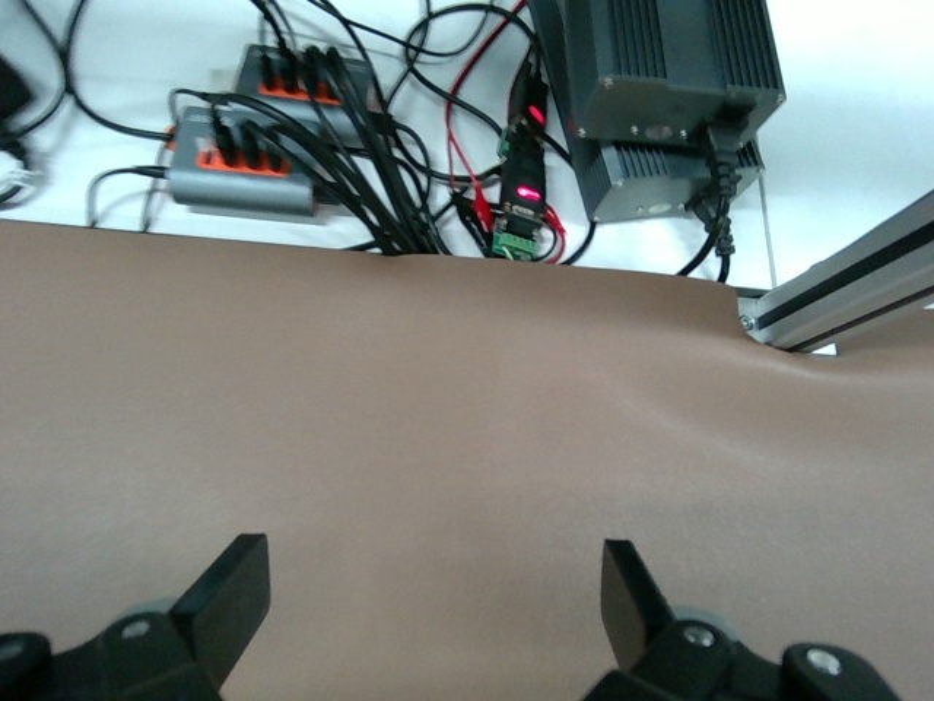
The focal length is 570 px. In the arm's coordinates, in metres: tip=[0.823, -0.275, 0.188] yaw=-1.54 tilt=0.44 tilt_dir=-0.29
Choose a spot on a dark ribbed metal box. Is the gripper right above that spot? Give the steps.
Dark ribbed metal box: at (663, 104)
Going straight down, the gripper lands at: (412, 559)
Gap right in the image ≈ 0.155 m
Gap up in the image ≈ 0.277 m
Image right, in the arm's axes = (cos(yaw), sin(yaw)) = (cos(-1.54), sin(-1.54)) = (0.031, -1.000)
Image up, in the arm's axes = (-sin(yaw), cos(yaw)) = (1.000, 0.031)
Move = gap right × image right + gap up × image up = 0.155 × (0.031, -1.000) + 0.277 × (1.000, 0.031) = (0.282, -0.146) m
Target = tip + move = (0.823, -0.275) + (0.282, -0.146) = (1.105, -0.421) m
Distance to move = √(0.282² + (-0.146)²) = 0.318 m
Lined up (within 0.02 m)? 0.318 ≥ 0.02, so no
